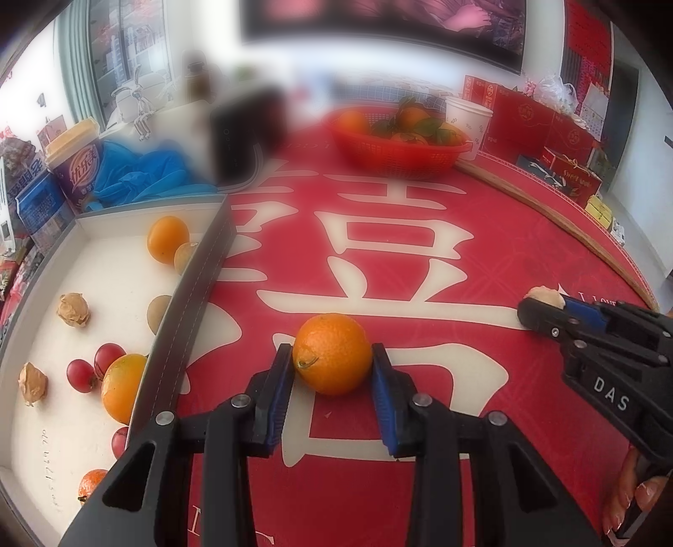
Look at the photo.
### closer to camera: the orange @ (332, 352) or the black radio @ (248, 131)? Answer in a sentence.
That would be the orange.

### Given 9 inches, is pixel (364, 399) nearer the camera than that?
Yes

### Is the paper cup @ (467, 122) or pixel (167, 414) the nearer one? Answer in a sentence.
The closer one is pixel (167, 414).

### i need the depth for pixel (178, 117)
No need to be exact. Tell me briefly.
Maybe 7 inches.

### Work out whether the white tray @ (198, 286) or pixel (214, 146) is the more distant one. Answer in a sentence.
That would be pixel (214, 146).

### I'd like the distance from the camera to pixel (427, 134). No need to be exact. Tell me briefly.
Depth: 8 inches.

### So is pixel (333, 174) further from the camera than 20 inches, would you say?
No

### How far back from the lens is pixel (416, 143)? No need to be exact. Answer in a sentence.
It's roughly 8 inches from the lens.

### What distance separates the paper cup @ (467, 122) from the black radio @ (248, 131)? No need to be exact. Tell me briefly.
11 inches or so.

